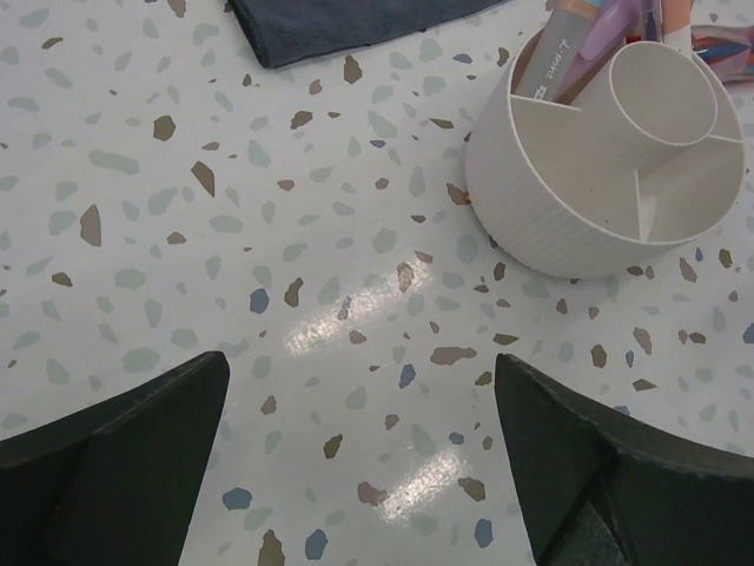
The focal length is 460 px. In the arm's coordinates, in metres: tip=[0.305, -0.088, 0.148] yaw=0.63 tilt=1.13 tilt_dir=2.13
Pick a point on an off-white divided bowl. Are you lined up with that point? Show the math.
Off-white divided bowl: at (554, 201)
Where the gripper would land if lowered vertically: (335, 389)
Gap right in the image ≈ 0.104 m
Gap up in the image ≈ 0.089 m
Image right, in the arm's axes = (cos(yaw), sin(yaw)) = (cos(0.63), sin(0.63)) = (0.808, 0.589)
Image up, in the arm's axes = (-sin(yaw), cos(yaw)) = (-0.589, 0.808)
Move = gap right × image right + gap up × image up = 0.104 × (0.808, 0.589) + 0.089 × (-0.589, 0.808) = (0.032, 0.133) m
Goal = tip + move = (0.305, -0.088) + (0.032, 0.133) = (0.337, 0.045) m
Length of the move = √(0.032² + 0.133²) = 0.137 m
Lined up (within 0.02 m)? 0.137 ≥ 0.02, so no
